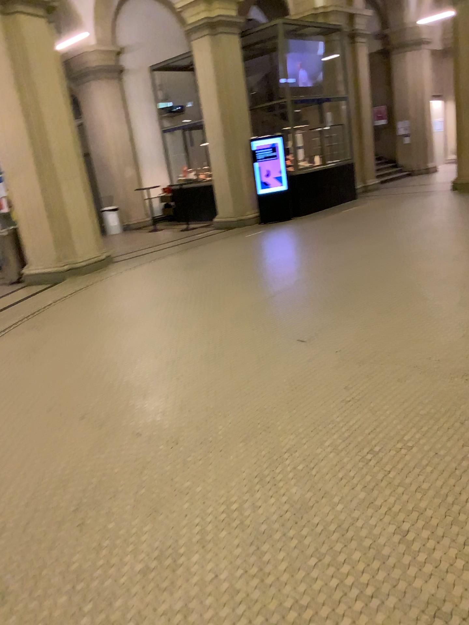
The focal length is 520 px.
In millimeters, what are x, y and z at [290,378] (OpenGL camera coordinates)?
(389, -494, -3514)

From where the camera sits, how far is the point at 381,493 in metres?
2.23

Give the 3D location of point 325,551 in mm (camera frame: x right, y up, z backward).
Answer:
(346, -931, -1960)

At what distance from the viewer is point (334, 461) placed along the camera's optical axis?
2.52m

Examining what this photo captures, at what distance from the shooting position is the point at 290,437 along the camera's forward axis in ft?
9.18

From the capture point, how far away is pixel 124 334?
4957 mm

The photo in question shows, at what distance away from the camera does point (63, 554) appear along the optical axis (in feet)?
7.17

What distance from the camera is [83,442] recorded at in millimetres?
3111

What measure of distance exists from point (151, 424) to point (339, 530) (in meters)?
1.46

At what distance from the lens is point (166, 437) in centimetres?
301

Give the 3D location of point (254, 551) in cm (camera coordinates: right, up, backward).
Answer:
(8, -96, -202)

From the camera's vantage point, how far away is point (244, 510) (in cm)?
227

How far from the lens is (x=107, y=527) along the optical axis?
2.30 m

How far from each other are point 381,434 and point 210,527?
102 cm

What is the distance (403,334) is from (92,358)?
2562 millimetres

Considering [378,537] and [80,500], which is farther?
[80,500]

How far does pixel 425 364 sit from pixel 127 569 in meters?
2.25

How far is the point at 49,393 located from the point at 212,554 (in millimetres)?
2301

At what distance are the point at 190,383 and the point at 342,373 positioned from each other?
3.48 ft
